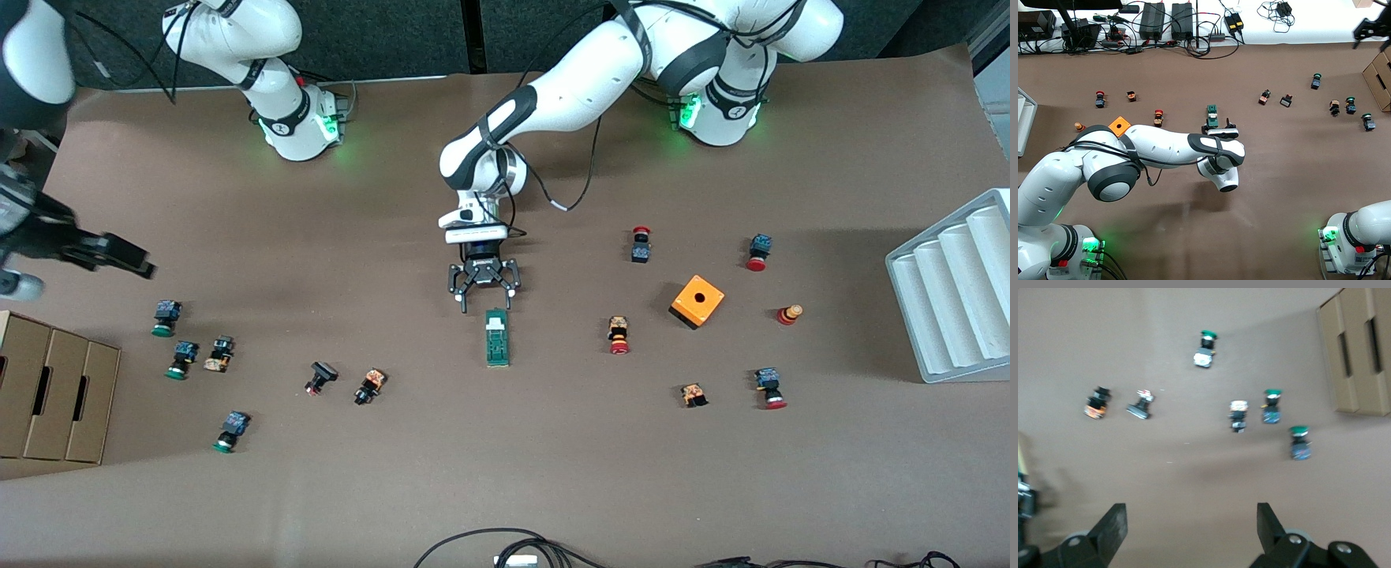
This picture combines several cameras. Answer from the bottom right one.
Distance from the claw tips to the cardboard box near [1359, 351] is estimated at 429 mm.
